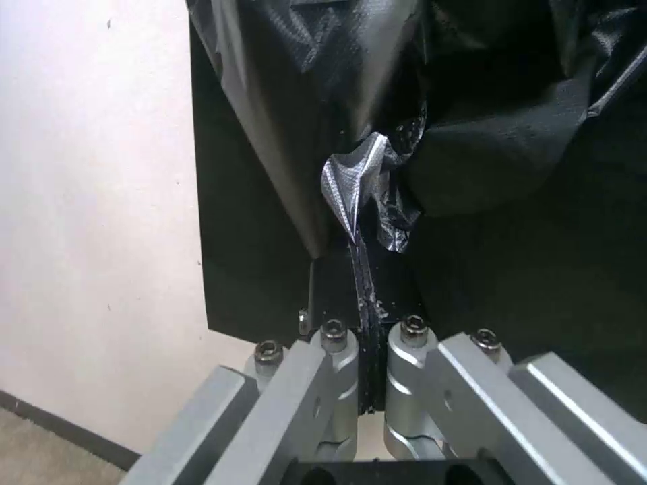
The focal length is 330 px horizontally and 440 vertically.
Operator: depth from camera for the spot at (190,162)
A rough figure will do. Tell me briefly.
Robot: I'd estimate 15 in.
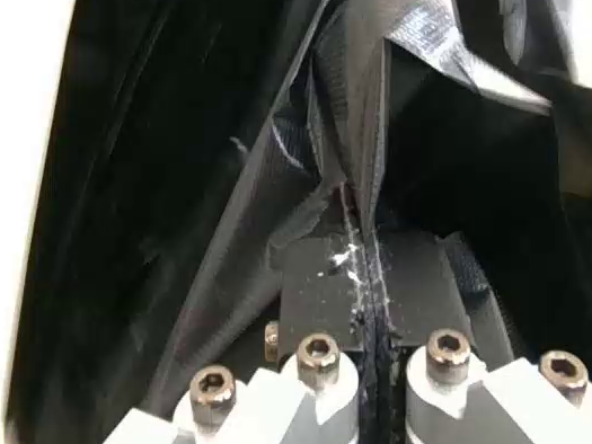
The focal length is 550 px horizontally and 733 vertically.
Operator: depth from camera for the spot at (409,167)
A rough figure will do. Tell me briefly.
Robot: I'd estimate 4 in.
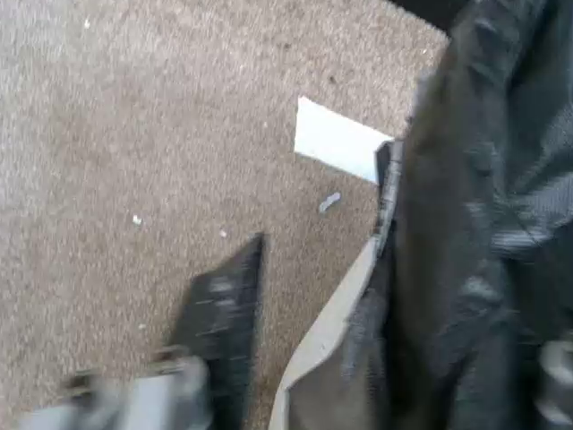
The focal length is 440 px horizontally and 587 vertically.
Operator: depth from camera for the spot at (135,2)
A rough figure will do. Tell me briefly.
Robot: I'd estimate 17 in.
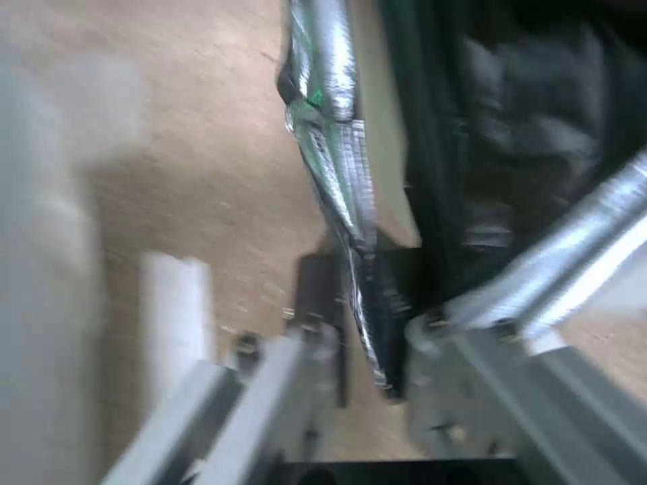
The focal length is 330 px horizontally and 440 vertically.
Operator: depth from camera for the spot at (72,151)
A rough figure will do. Tell me briefly.
Robot: I'd estimate 15 in.
